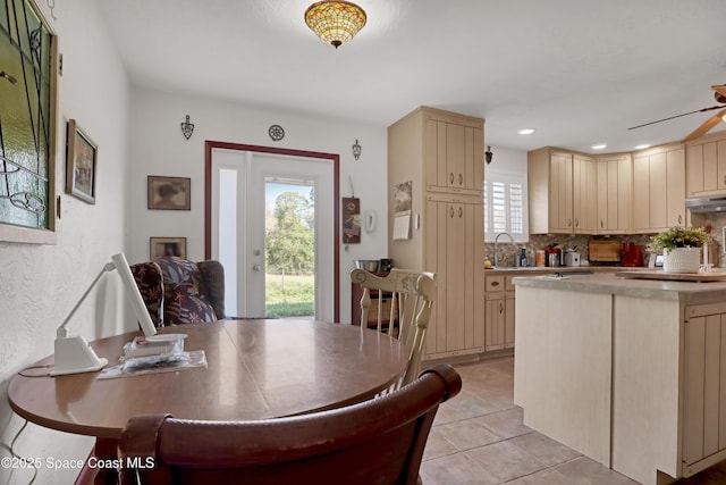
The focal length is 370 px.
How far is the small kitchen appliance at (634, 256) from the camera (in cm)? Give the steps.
Edge pixels: (631, 242), (631, 267)
Real span ~ 34.2 cm
Span in pixels = 267 - 242 = 25 px
Depth = focal length * real span / span in pixels = 370 * 34.2 / 25 = 506.2 cm
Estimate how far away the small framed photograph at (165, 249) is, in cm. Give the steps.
Edge pixels: (149, 248), (186, 248)
Real span ~ 30.8 cm
Span in pixels = 186 - 149 = 37 px
Depth = focal length * real span / span in pixels = 370 * 30.8 / 37 = 308.0 cm
